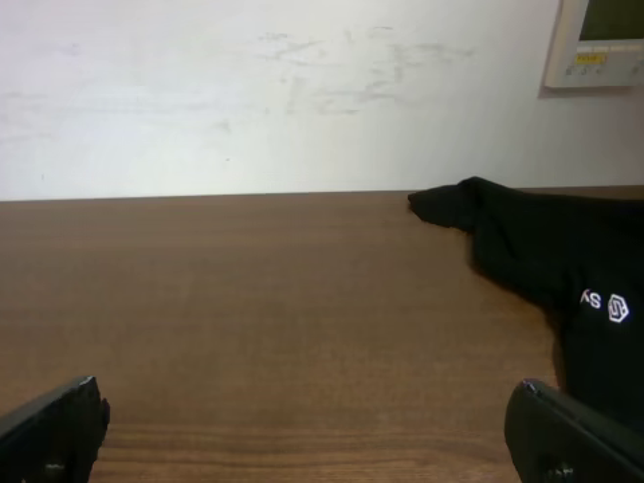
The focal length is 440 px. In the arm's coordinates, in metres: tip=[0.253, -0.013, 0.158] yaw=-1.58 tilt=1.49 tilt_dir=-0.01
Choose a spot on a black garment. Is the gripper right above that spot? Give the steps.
Black garment: at (586, 254)
Going straight down, the gripper lands: below the image
Offset right in the image ~ 0.272 m
Offset up in the image ~ 0.299 m
Image right, in the arm's axes = (cos(yaw), sin(yaw)) = (cos(-1.58), sin(-1.58)) = (-0.009, -1.000)
Image up, in the arm's axes = (-sin(yaw), cos(yaw)) = (1.000, -0.009)
Move = offset right * image right + offset up * image up = 0.272 * (-0.009, -1.000) + 0.299 * (1.000, -0.009) = (0.297, -0.275) m
Goal = tip + move = (0.253, -0.013) + (0.297, -0.275) = (0.550, -0.288) m
Length of the move = sqrt(0.297**2 + (-0.275)**2) = 0.405 m
Lined up (within 0.02 m)? 0.405 >= 0.02, so no
